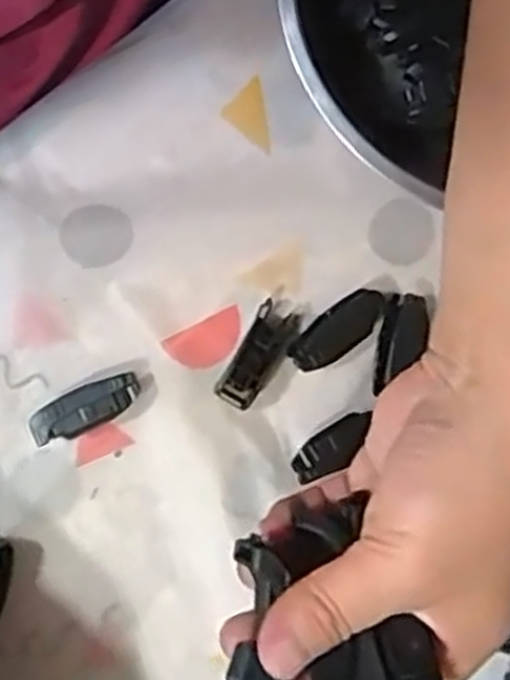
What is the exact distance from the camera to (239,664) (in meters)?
0.278

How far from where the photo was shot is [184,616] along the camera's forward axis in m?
0.386

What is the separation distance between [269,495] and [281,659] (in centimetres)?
12.6

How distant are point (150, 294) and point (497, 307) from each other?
0.168 metres

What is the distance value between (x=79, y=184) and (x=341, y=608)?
215mm

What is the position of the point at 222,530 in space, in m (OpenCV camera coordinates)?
(-0.015, 0.082, 0.384)

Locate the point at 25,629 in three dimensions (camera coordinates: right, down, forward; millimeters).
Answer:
(-100, 124, 378)

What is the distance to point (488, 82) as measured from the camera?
27.1 centimetres

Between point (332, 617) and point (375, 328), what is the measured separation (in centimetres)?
15.8

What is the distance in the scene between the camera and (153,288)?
0.383 metres

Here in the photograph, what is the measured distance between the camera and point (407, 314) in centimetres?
39.4

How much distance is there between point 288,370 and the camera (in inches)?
15.63

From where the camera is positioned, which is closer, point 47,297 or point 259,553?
point 259,553

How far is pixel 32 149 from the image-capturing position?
37.6 centimetres

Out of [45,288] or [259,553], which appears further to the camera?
[45,288]

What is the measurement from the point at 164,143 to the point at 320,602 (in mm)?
213

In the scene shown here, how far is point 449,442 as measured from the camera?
25.7cm

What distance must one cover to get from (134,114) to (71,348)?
0.112 metres

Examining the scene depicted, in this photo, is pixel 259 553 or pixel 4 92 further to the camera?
pixel 4 92

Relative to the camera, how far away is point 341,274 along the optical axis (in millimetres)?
397

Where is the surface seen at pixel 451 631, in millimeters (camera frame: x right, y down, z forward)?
(57, 85, 270)
